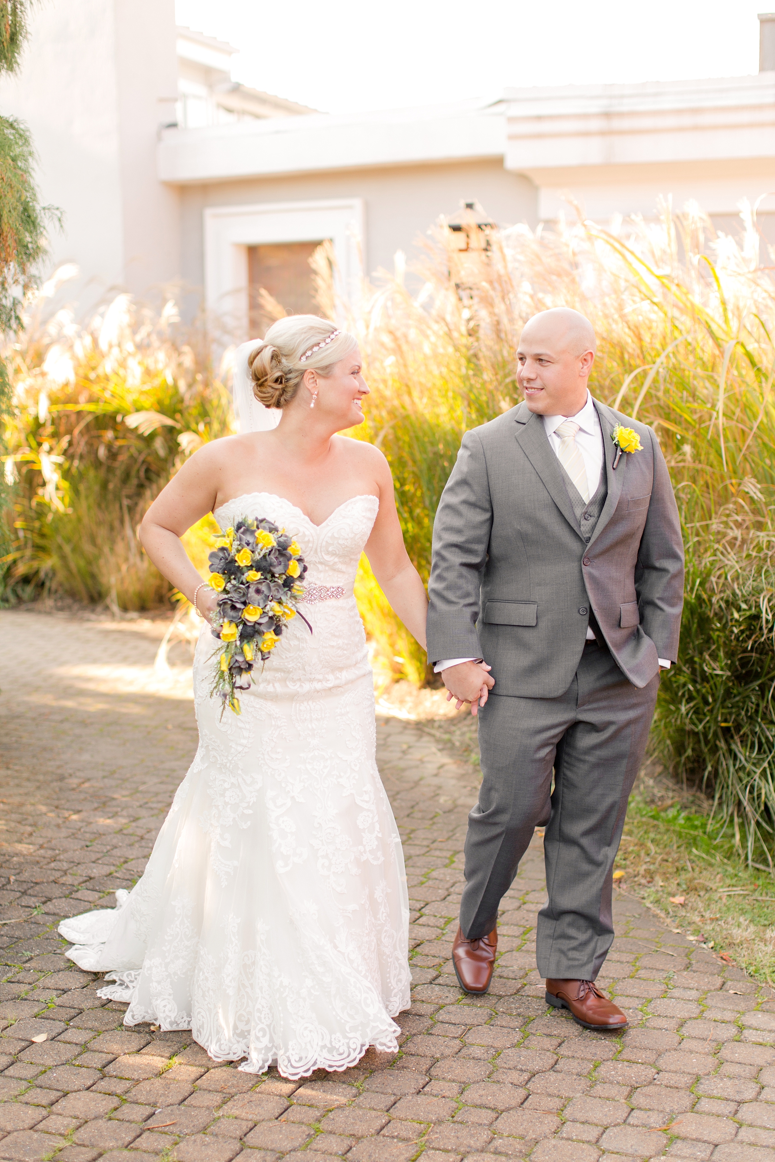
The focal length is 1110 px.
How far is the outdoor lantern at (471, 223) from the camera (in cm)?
631.2
